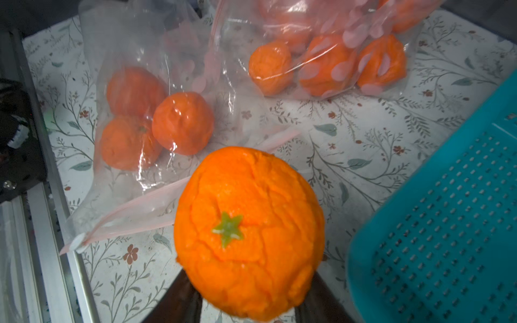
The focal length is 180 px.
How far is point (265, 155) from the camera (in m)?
0.078
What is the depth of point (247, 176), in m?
0.069
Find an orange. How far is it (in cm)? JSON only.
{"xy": [250, 223], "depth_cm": 6.2}
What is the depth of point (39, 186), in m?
0.254
